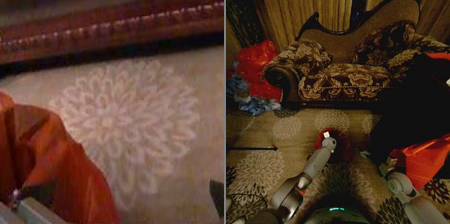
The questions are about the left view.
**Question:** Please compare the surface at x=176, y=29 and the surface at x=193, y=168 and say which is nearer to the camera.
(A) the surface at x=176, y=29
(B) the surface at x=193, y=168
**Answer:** B

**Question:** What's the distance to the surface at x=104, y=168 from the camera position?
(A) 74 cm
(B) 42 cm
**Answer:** A

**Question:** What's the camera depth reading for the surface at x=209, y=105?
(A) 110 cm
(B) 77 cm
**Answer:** B

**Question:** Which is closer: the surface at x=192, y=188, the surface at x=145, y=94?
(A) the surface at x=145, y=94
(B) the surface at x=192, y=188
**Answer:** B

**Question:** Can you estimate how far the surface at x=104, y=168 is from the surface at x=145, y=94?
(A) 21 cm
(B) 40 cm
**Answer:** A

